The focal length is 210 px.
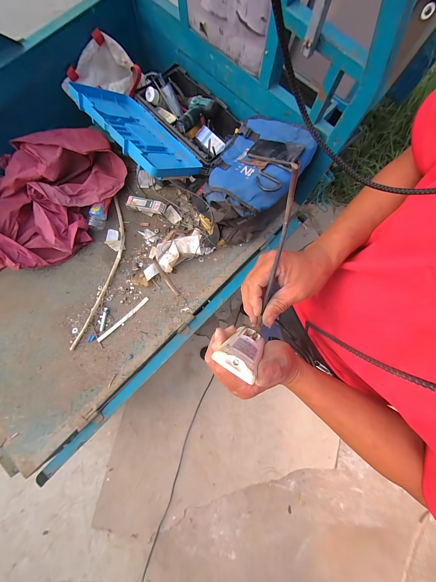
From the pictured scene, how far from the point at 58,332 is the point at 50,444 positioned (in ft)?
1.279

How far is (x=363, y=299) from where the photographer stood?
0.273 metres

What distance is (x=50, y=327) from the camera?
2.711 ft

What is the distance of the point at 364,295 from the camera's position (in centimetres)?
27.1

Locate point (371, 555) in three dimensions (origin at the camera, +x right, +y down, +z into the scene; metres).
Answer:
(0.810, 1.391, 1.105)

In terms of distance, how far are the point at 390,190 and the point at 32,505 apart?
208.6 cm

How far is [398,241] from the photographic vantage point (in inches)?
9.22

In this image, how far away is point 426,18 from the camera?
658 mm

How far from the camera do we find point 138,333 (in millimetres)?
816

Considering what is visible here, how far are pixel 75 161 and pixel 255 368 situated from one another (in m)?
1.078

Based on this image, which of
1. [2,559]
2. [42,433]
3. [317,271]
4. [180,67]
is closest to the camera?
[317,271]

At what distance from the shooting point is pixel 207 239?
818mm

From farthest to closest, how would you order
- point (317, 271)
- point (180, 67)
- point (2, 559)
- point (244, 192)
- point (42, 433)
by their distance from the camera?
point (2, 559)
point (180, 67)
point (42, 433)
point (244, 192)
point (317, 271)

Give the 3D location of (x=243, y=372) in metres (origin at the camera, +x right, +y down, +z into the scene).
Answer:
(0.023, 0.075, 0.193)

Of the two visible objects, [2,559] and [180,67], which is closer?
[180,67]

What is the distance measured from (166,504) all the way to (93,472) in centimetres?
45.9

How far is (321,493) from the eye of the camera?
117.5 centimetres

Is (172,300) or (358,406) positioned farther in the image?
(172,300)

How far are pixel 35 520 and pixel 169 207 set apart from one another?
1.897m

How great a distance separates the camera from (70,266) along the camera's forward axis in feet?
2.850

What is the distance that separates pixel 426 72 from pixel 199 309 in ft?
5.687

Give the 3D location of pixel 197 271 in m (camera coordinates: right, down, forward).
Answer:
(-0.082, -0.078, 0.853)

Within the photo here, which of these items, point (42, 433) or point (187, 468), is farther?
point (187, 468)
